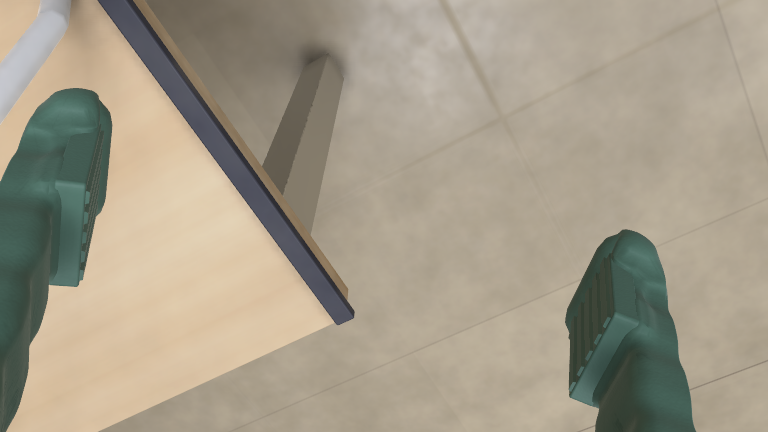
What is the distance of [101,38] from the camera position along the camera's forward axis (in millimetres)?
529

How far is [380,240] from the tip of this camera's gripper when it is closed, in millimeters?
1343

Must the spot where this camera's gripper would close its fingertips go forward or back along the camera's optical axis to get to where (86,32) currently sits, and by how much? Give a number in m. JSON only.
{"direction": "forward", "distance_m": 0.350}

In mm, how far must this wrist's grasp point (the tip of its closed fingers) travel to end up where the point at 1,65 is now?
332

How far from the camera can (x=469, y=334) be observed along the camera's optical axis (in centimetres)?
164.1

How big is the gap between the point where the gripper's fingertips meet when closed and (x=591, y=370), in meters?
0.069

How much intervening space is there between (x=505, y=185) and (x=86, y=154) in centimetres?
135.2

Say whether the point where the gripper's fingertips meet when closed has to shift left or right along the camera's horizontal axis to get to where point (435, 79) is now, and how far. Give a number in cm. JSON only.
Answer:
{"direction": "right", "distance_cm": 11.0}

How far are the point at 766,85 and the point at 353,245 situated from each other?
914 mm

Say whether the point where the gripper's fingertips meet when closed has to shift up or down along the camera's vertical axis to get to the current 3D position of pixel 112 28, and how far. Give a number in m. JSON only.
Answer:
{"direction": "up", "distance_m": 0.146}

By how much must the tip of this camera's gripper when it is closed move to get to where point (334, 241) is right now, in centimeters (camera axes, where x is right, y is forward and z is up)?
(-10.5, 134.5, -5.8)

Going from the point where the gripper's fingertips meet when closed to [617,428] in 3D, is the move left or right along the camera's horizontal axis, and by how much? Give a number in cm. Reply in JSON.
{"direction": "right", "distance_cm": 5.2}

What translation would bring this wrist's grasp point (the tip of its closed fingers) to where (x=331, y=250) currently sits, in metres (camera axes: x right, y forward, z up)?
(-0.112, 1.356, -0.079)

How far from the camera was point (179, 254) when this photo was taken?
0.621 m

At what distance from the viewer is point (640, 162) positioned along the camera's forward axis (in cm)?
142.4

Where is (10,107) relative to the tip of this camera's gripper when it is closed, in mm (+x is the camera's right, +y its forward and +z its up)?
(-211, 217, 63)

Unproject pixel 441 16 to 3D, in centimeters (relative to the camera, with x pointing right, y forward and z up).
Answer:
(11.0, 128.6, 38.1)

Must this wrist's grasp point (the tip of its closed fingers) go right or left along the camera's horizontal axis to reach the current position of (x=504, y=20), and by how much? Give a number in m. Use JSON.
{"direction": "right", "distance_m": 0.238}

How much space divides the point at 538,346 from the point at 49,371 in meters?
1.219

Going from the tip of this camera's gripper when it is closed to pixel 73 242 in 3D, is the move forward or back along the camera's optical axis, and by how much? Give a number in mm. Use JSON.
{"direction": "back", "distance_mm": 41}
